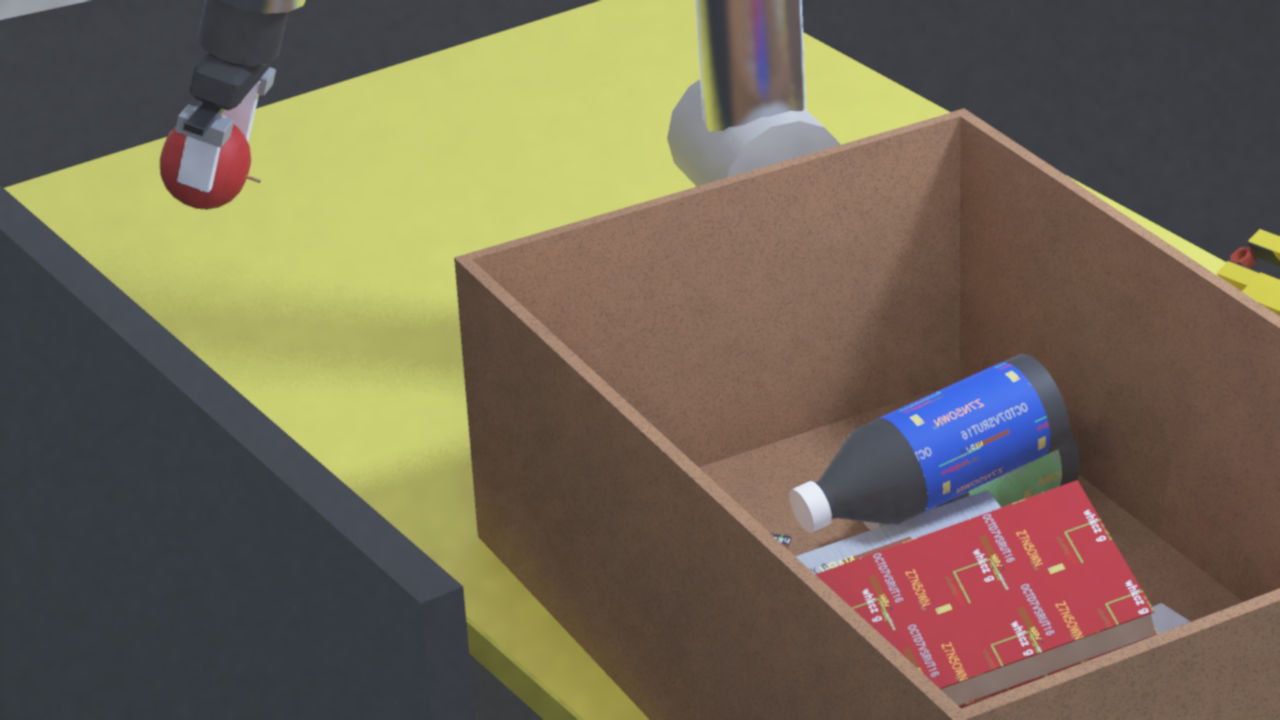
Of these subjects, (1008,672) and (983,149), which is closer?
(1008,672)

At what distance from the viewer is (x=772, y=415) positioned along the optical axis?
231.2 cm

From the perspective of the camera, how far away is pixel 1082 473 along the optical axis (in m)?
2.26

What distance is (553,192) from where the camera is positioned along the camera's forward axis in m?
2.69

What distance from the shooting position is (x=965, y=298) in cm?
234.3

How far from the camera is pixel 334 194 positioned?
2.70m

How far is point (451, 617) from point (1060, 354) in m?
1.01

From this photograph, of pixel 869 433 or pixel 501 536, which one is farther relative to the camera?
pixel 501 536

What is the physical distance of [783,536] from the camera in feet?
7.27

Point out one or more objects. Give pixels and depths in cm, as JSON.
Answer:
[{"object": "nut", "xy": [1244, 256], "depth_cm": 231.0}, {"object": "book", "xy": [1001, 595], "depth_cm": 194.3}]

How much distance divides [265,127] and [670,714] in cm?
97.0

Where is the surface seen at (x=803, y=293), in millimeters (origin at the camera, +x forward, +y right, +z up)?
(2277, 115, 47)

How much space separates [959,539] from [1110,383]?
10.13 inches

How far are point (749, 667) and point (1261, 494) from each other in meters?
0.39

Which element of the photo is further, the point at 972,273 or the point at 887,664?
the point at 972,273

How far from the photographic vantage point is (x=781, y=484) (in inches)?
89.57

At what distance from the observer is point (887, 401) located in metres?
2.36

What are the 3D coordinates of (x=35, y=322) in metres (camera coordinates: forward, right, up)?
(1.594, -0.298, 0.018)
